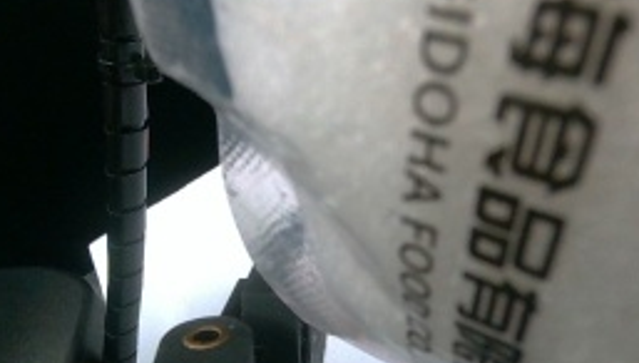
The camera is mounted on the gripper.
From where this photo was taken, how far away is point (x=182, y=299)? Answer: About 28.5cm.
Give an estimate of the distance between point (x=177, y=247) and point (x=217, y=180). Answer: About 5.2cm.
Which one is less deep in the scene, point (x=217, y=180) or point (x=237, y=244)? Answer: Point (x=237, y=244).
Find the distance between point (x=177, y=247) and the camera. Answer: About 31.4cm.
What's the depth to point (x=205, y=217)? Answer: About 32.4cm.
